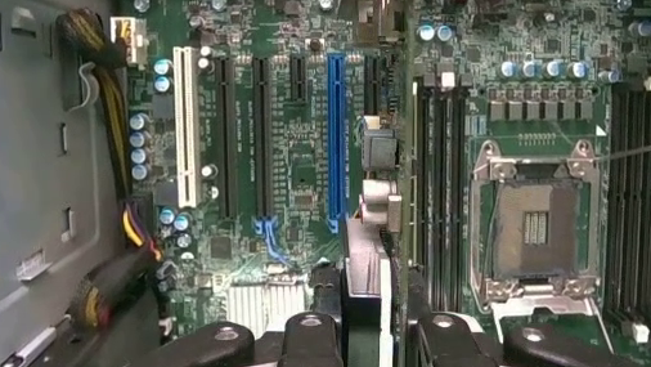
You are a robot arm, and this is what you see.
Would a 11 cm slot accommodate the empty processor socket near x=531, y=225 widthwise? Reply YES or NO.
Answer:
YES.
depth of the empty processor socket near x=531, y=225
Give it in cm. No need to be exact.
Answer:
29 cm.
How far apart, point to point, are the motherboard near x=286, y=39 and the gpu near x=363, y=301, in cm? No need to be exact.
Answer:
19 cm.
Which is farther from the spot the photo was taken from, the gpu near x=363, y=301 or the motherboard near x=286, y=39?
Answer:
The motherboard.
